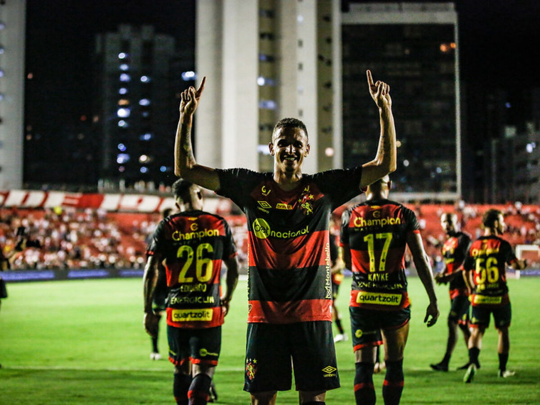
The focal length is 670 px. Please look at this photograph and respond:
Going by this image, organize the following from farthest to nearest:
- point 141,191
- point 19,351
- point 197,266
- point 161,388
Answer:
point 141,191, point 19,351, point 161,388, point 197,266

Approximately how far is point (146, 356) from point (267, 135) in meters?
68.6

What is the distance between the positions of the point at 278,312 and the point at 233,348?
8.85m

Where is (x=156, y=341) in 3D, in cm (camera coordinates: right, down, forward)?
(-191, 235, 1138)

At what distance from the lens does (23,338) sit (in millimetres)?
14539

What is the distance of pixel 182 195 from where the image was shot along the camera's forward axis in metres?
6.61

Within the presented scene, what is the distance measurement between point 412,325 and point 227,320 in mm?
5036

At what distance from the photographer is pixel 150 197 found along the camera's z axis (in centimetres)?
5753

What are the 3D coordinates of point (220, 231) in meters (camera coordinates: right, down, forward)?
(-0.48, 0.28, 6.54)

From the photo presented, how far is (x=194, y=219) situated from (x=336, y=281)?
23.5 ft

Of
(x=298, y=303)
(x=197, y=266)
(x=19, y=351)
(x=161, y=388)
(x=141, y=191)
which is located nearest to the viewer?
(x=298, y=303)

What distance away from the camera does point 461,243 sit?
10.1 metres

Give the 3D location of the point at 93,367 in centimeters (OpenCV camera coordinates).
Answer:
(-281, 263, 1074)

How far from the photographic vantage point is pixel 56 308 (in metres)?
21.5

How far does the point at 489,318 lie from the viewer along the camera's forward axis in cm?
980

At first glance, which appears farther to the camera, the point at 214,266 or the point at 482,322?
the point at 482,322

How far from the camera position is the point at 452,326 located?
10125 millimetres

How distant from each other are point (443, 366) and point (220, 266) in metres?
4.91

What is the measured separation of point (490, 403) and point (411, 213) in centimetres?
268

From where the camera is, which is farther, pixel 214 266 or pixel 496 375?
pixel 496 375

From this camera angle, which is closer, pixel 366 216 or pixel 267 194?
pixel 267 194

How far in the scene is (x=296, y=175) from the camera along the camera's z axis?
4504 millimetres

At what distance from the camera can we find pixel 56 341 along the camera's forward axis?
14117 mm
